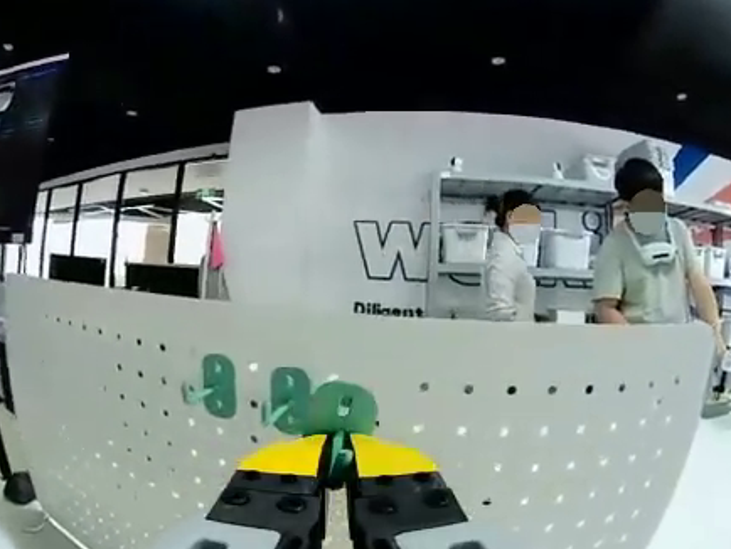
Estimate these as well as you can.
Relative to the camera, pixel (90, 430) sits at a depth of 23.7 cm.
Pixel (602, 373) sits 17.4 cm from the camera.
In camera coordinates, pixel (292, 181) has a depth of 266.0 cm.
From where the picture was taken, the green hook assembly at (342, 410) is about 12.3 cm away.
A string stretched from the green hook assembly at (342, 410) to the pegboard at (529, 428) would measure 12.6 cm.
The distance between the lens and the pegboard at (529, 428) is 18.0 cm.
